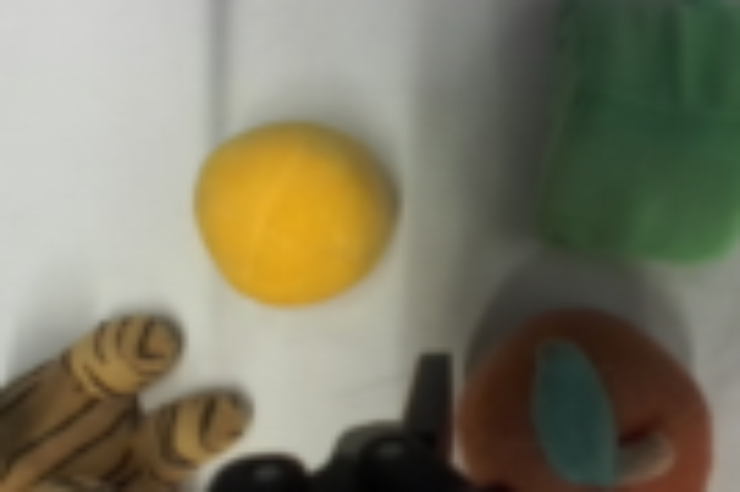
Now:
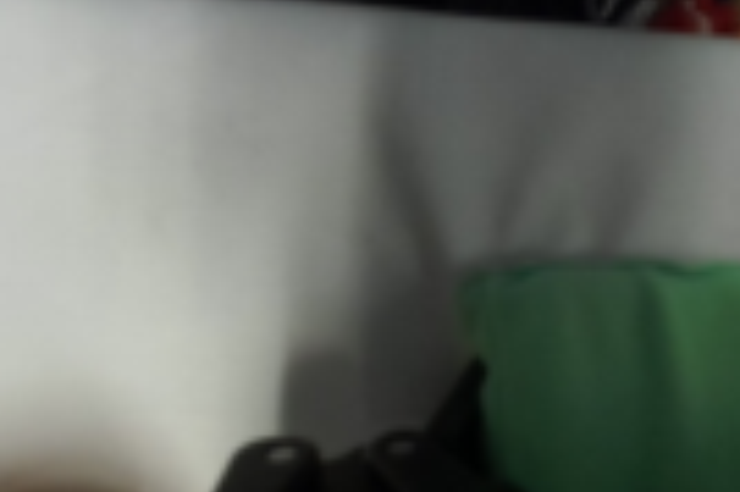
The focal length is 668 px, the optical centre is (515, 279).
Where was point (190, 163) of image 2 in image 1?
out of view
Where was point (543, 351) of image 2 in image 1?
[590, 27]
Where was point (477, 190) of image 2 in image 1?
out of view
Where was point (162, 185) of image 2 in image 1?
out of view
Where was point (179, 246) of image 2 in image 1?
out of view
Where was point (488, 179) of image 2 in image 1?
out of view
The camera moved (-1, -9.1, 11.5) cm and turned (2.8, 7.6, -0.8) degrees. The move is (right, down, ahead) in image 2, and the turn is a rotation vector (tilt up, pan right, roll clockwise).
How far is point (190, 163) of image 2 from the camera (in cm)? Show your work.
In image 1: out of view, so can't triangulate
Depth ≈ 14.0 cm
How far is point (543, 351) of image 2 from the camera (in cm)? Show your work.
In image 1: (590, 27)
Lens distortion: small
Corrected for the turn = (590, 27) rotated by (-2.8, -7.6, 0.8) degrees = (504, 66)
Disparity in y = 66 - 351 = -285 px
Pixels from centre = 66 - 279 = -213 px
Depth = (focal length · move down - pixels from centre · move ahead) / disparity = (668 · (-9.1) - (-213) · 11.5) / (-285) = (-6078.8 - (-2449.5)) / (-285) = -3629.3 / (-285) = 12.7 cm
